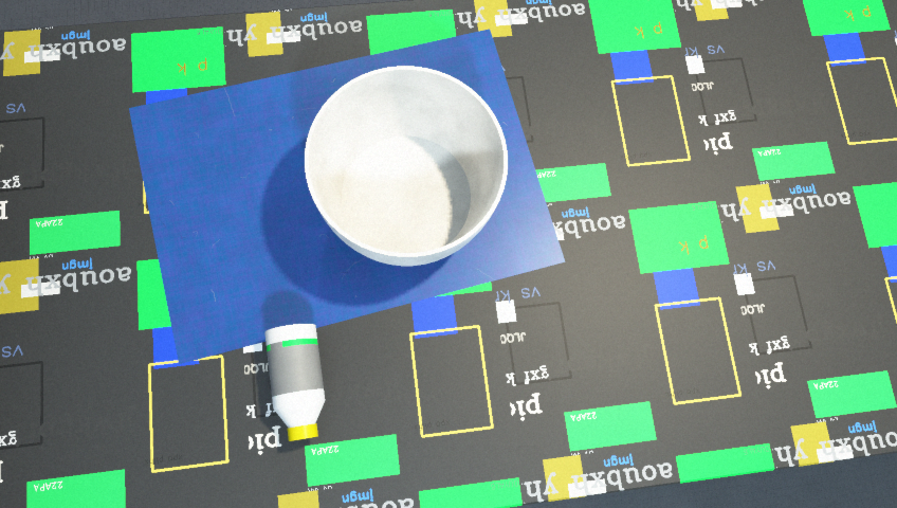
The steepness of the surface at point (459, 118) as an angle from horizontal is 80°.
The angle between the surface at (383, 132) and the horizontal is 69°.
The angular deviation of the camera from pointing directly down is 14°.
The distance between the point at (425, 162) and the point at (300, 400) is 12.0 in.
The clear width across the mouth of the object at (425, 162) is 7.6 in.
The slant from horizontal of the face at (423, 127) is 71°.
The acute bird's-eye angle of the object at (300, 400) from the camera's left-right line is 80°.
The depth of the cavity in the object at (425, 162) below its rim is 4.7 in.
